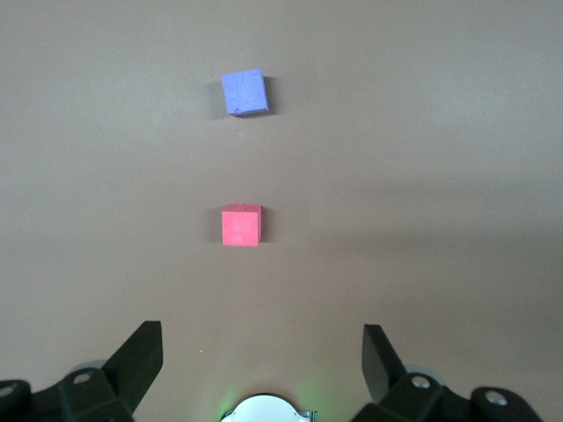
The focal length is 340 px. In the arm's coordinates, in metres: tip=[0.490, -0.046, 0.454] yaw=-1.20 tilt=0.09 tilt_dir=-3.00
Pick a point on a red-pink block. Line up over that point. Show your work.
Red-pink block: pixel (241, 219)
Going straight down, the gripper lands at: (283, 205)
Offset right in the image ≈ -0.069 m
Offset up in the image ≈ -0.015 m
Image right, in the arm's axes = (cos(yaw), sin(yaw)) = (cos(-1.20), sin(-1.20)) = (0.362, -0.932)
Image up, in the arm's axes = (-sin(yaw), cos(yaw)) = (0.932, 0.362)
Move = offset right × image right + offset up × image up = -0.069 × (0.362, -0.932) + (-0.015) × (0.932, 0.362) = (-0.039, 0.059) m
Goal = tip + move = (0.490, -0.046) + (-0.039, 0.059) = (0.451, 0.013) m
Distance to move = √((-0.039)² + 0.059²) = 0.071 m
Lined up to begin with (within 0.02 m)? 0.071 ≥ 0.02, so no
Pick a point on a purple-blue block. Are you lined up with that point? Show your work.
Purple-blue block: pixel (243, 87)
Going straight down, the gripper lands at: (283, 205)
Offset right in the image ≈ -0.057 m
Offset up in the image ≈ 0.193 m
Image right, in the arm's axes = (cos(yaw), sin(yaw)) = (cos(-1.20), sin(-1.20)) = (0.362, -0.932)
Image up, in the arm's axes = (-sin(yaw), cos(yaw)) = (0.932, 0.362)
Move = offset right × image right + offset up × image up = -0.057 × (0.362, -0.932) + 0.193 × (0.932, 0.362) = (0.159, 0.123) m
Goal = tip + move = (0.490, -0.046) + (0.159, 0.123) = (0.649, 0.077) m
Distance to move = √(0.159² + 0.123²) = 0.201 m
Lined up (within 0.02 m)? 0.201 ≥ 0.02, so no
